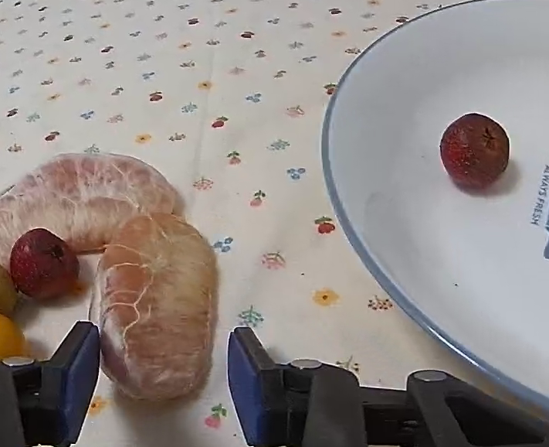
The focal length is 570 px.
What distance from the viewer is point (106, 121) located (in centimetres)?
27.7

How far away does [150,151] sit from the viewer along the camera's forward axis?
0.255 metres

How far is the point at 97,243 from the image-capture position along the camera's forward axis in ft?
0.690

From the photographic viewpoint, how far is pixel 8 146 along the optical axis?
276mm

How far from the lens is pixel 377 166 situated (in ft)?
0.635

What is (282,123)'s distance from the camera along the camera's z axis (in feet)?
0.841

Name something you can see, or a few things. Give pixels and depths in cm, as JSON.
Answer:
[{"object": "peeled pomelo segment", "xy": [160, 308], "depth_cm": 16.7}, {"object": "white plate", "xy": [382, 277], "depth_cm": 14.0}, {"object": "red fruit", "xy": [473, 151], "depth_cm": 19.2}]

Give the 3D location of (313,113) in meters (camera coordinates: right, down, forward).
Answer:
(0.018, -0.050, 0.259)

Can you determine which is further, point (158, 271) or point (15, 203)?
point (15, 203)

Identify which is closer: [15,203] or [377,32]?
[15,203]

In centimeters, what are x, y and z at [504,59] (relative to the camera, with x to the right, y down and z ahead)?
(10.4, -7.0, 23.3)

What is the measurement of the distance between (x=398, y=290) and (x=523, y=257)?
7.1cm

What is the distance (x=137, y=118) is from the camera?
275 millimetres

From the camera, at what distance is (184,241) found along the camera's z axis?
0.629 feet

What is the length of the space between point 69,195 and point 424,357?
14.4 centimetres

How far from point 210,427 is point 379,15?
0.829ft

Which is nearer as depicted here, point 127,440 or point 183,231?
point 127,440

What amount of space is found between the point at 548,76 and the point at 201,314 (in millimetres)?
181
